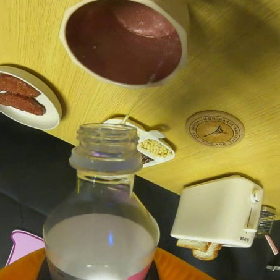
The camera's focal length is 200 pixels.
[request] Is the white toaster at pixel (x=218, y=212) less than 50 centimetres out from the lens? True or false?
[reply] true
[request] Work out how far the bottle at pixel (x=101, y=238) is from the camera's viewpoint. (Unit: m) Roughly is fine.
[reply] 0.07
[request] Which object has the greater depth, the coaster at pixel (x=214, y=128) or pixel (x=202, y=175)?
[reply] pixel (x=202, y=175)
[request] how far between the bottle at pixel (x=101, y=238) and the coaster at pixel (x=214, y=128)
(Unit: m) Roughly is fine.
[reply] 0.30
